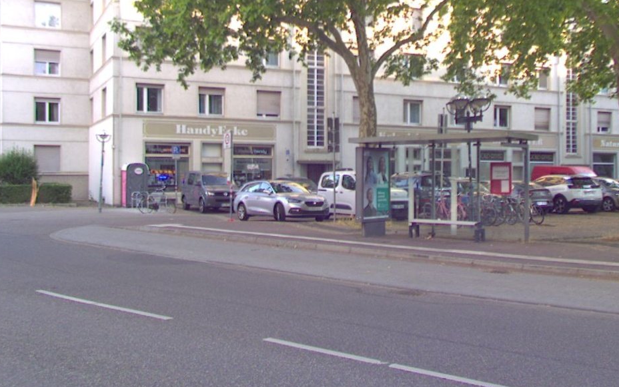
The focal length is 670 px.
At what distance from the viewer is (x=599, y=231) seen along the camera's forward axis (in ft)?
61.9

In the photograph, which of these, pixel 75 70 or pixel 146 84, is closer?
pixel 146 84

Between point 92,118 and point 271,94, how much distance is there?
12635mm

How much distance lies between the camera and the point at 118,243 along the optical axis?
55.7 feet

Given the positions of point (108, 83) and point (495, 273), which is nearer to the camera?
point (495, 273)

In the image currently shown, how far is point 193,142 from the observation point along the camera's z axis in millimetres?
37301

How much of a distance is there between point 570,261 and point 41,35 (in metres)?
38.5

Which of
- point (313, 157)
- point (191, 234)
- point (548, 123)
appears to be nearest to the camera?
point (191, 234)

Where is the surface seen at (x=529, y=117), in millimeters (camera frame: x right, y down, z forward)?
(16054, -5442, 48413)

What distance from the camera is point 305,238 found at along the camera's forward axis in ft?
55.7

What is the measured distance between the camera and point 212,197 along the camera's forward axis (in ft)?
102

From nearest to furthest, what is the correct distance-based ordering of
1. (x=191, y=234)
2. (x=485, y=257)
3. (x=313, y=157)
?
(x=485, y=257)
(x=191, y=234)
(x=313, y=157)

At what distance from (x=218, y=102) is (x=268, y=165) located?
4.65m

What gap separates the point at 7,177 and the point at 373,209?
2597 centimetres

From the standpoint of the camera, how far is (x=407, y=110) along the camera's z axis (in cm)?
4392

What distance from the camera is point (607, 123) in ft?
171

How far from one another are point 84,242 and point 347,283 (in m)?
8.84

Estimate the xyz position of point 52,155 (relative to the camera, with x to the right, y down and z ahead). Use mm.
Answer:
(-16585, -2412, 42647)

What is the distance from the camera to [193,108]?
37297 mm

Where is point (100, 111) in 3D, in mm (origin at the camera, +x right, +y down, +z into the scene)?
(-12320, -4700, 38958)

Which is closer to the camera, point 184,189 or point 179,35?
point 179,35

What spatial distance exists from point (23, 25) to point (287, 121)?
1801 cm

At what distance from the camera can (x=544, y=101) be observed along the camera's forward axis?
48985 millimetres
